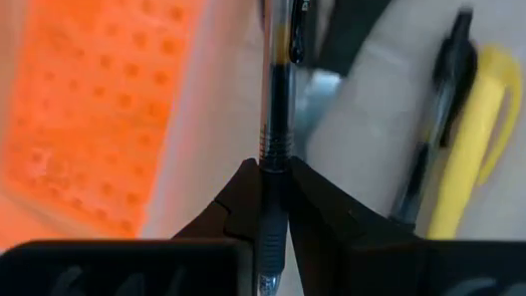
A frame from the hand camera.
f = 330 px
How should the jaws travel relative to themselves to get to the yellow pen at pixel (498,76)? Report lengths in inches. Count right and down and forward as positive.
(3.4, -1.1, 1.0)
